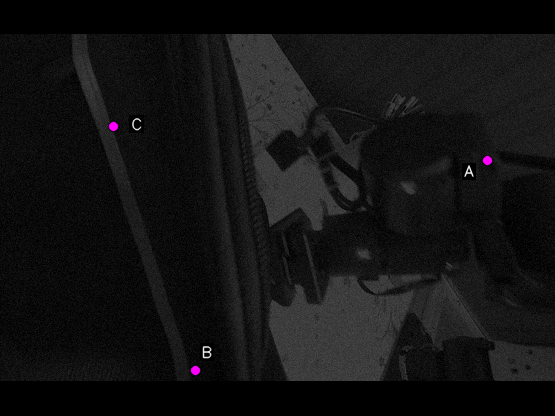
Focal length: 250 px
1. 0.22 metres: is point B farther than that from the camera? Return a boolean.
false
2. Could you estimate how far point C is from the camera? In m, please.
0.091
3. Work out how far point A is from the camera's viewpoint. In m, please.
0.160
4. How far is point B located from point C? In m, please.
0.093
